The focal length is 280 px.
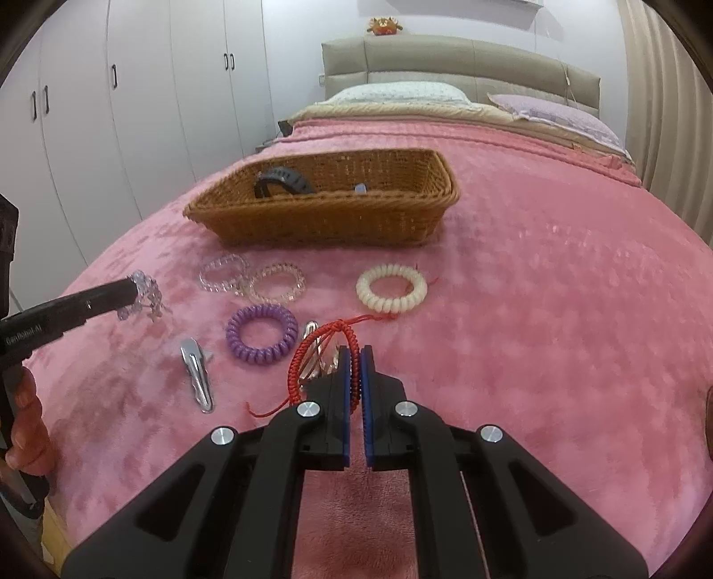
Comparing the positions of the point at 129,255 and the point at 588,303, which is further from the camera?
the point at 129,255

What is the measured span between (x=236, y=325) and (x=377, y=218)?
143 mm

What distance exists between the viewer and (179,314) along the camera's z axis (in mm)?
207

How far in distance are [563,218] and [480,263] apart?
0.22 m

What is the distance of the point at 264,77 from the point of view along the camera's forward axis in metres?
1.53

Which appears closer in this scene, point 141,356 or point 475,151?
point 141,356

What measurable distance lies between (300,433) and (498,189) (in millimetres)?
462

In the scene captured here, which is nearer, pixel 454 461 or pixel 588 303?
pixel 454 461

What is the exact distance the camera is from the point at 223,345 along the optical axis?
0.587ft

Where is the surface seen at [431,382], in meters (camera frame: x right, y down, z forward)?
(0.044, 0.053, 0.147)

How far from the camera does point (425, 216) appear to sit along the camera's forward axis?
0.22 meters

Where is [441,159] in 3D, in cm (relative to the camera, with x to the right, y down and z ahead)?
(10.2, -15.6, 29.0)

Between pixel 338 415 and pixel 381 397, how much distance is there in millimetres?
17

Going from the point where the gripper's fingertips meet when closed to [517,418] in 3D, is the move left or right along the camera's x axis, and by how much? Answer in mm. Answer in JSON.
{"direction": "right", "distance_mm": 88}

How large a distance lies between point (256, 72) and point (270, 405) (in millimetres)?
2186

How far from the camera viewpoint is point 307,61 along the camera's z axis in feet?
4.82

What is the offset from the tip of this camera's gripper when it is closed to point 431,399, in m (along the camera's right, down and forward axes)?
(0.041, 0.024, 0.009)

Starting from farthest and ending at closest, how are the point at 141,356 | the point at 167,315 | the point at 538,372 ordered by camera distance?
1. the point at 167,315
2. the point at 141,356
3. the point at 538,372

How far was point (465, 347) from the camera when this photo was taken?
6.46 inches

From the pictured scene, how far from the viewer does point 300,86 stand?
161.0 centimetres

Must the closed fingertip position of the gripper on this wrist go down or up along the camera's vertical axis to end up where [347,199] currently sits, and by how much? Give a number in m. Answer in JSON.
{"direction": "up", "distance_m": 0.108}

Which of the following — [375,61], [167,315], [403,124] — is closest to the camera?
[167,315]

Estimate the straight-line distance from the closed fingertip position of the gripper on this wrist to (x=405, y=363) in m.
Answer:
0.04

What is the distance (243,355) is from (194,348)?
38 mm

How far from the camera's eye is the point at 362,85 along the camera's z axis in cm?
109.8

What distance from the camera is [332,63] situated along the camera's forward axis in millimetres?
1315

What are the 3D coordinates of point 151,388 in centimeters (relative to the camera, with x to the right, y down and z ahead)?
(-14.6, 7.0, 14.8)
